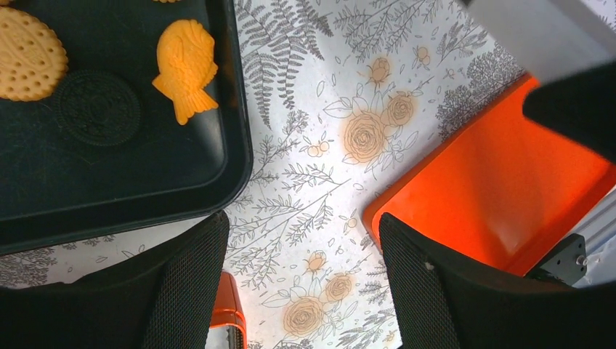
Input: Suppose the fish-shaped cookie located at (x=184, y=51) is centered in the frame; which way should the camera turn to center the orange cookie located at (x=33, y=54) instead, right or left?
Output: left
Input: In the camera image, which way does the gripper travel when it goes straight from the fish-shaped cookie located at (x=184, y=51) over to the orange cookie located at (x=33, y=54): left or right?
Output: left
